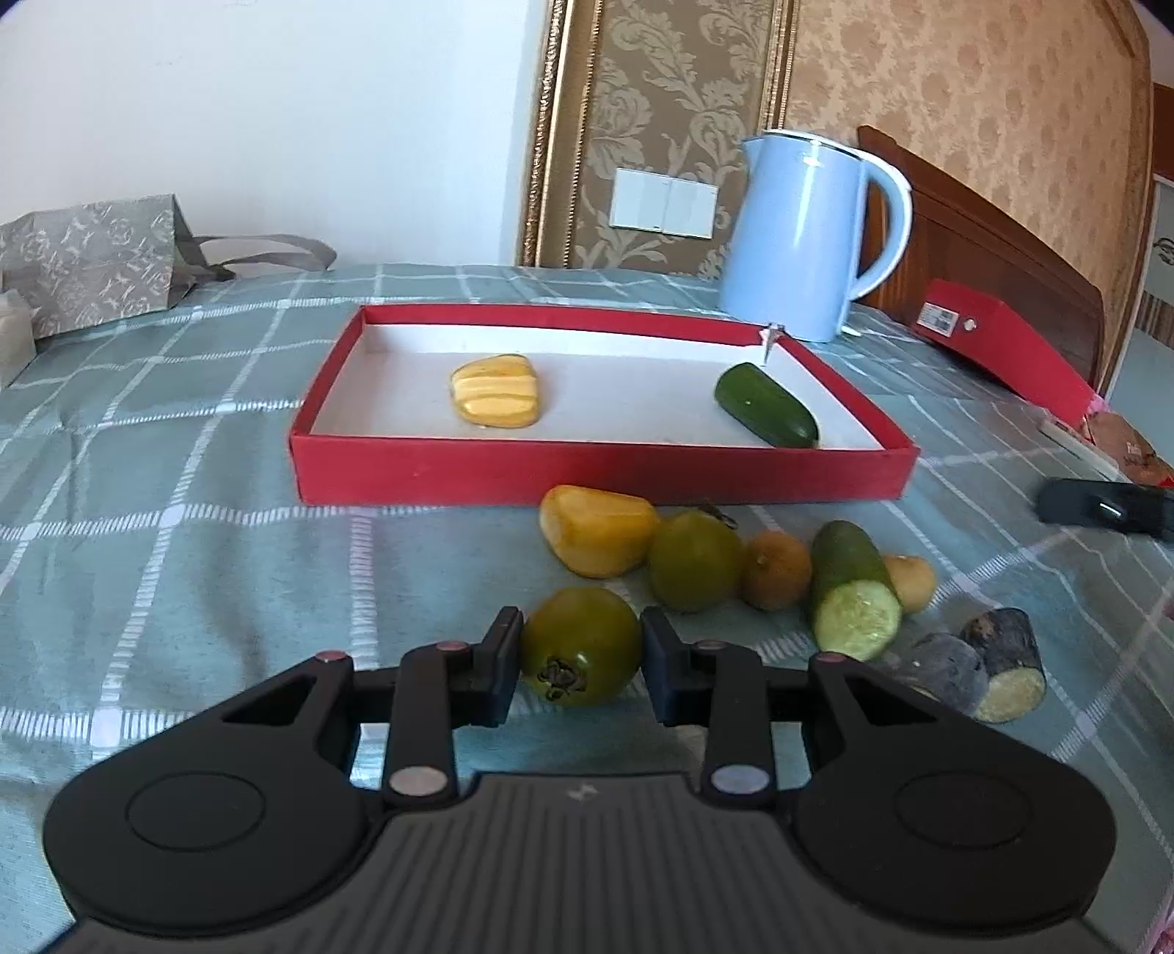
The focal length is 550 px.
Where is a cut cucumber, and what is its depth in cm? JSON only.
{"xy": [855, 591], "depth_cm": 16.8}
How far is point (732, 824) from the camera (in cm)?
5.2
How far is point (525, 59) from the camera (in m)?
0.60
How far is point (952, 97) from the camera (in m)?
0.79
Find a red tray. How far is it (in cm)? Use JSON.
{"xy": [602, 470], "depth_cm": 22.5}
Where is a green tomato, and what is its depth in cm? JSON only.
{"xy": [579, 643], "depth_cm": 13.1}
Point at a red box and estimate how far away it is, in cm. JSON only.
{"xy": [998, 344], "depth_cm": 55.7}
